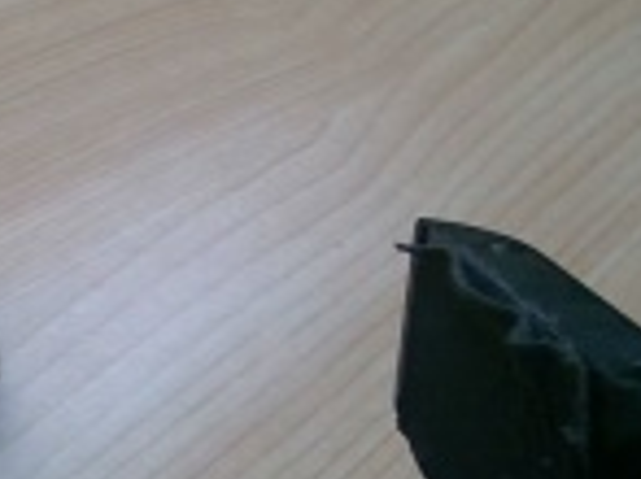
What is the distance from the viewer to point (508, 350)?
86 millimetres

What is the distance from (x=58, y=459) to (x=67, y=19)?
0.127 m

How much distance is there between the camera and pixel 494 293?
93 millimetres

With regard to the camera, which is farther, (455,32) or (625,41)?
(625,41)

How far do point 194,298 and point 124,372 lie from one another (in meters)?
0.027

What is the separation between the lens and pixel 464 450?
94mm

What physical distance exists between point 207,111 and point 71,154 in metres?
0.042

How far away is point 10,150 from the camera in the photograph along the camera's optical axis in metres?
0.223

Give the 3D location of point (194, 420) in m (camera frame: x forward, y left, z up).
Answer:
(0.204, 0.027, -0.039)

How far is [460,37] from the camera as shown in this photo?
31.4 centimetres

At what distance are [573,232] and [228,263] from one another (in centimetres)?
10.5

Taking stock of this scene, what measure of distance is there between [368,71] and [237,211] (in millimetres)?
71

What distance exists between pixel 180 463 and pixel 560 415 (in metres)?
0.130

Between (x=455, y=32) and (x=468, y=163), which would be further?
(x=455, y=32)

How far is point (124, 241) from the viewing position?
8.76 inches

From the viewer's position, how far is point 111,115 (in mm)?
242

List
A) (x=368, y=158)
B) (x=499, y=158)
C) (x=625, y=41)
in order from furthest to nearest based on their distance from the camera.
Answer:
(x=625, y=41) → (x=499, y=158) → (x=368, y=158)

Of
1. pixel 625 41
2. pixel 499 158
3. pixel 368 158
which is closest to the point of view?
pixel 368 158

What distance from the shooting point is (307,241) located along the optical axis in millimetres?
245

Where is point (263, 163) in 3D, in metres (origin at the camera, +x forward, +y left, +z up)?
(0.253, 0.016, 0.020)

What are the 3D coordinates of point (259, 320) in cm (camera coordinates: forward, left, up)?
(22.5, 1.5, -1.9)

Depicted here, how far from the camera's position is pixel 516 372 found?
8.6 centimetres
